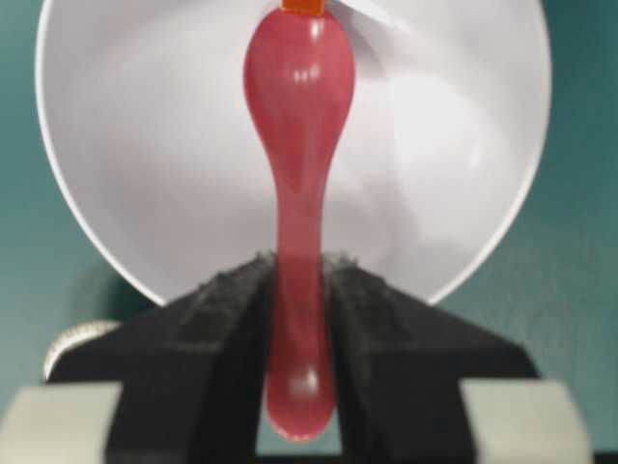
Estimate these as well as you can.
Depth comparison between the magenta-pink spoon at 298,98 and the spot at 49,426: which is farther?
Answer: magenta-pink spoon at 298,98
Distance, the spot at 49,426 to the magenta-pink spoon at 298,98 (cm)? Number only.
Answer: 11.2
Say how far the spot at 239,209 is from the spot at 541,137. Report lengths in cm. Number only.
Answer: 10.8
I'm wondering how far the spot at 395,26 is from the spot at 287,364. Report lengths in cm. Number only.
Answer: 13.2
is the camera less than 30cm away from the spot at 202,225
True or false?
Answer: true
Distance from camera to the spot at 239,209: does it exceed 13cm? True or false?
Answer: true
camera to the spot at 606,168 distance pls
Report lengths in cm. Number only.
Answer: 23.9
